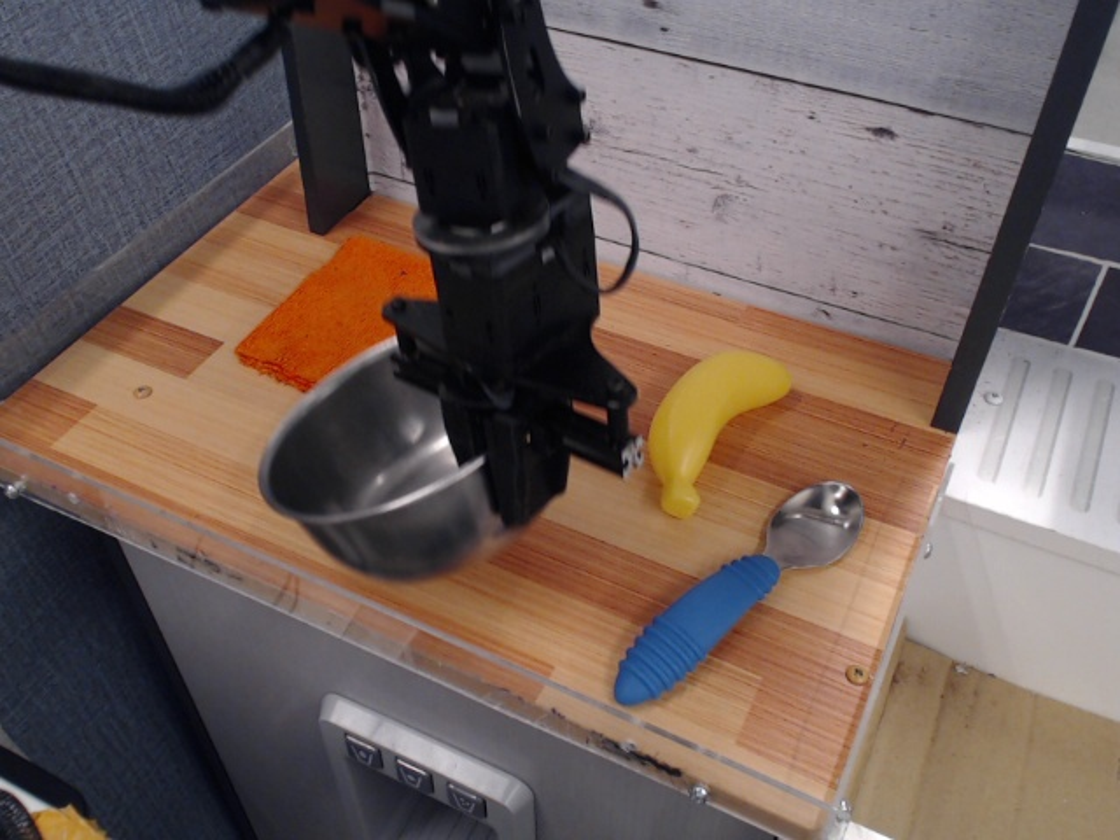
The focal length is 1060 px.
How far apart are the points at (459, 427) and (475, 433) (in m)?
0.005
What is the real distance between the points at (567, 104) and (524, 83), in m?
0.03
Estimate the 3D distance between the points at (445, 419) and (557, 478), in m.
0.04
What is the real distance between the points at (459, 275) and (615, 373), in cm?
5.4
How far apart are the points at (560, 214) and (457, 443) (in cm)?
8.7
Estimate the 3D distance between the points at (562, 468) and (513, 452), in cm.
3.3
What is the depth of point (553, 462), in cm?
36.1
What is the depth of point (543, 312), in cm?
32.3
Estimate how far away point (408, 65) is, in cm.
29.7
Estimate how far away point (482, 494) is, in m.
0.36
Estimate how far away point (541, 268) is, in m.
0.32
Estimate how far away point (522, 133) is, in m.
0.28
